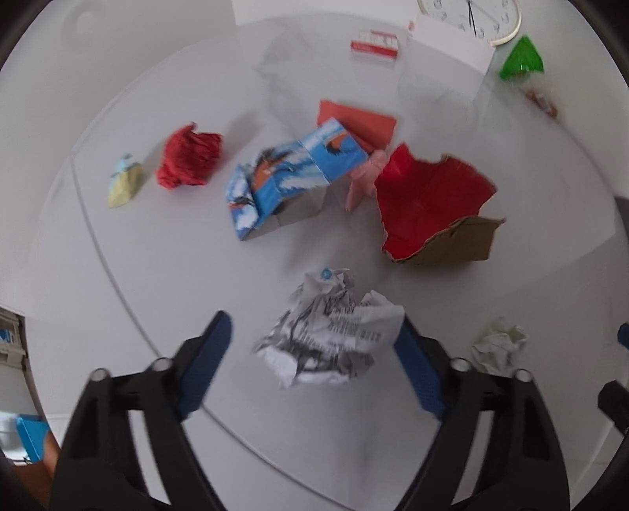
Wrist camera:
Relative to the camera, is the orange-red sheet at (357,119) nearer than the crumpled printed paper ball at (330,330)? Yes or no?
no
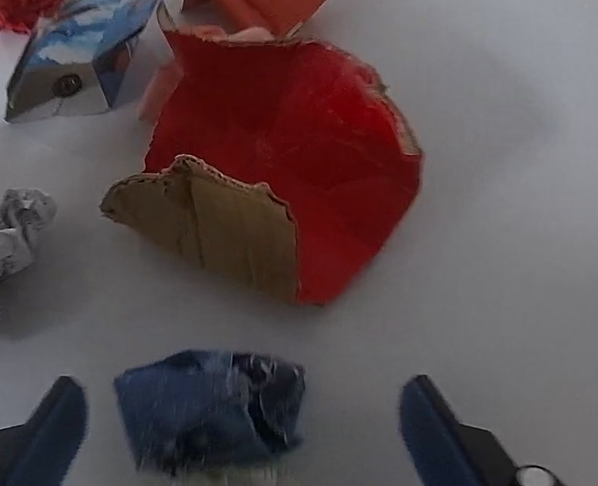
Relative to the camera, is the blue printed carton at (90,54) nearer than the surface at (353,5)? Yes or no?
yes
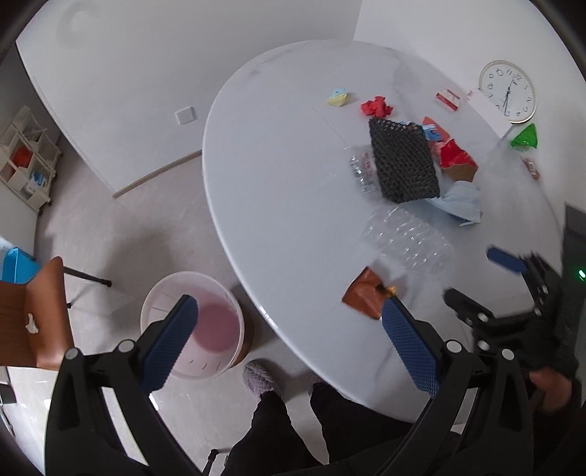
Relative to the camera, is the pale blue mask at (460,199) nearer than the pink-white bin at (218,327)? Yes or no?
yes
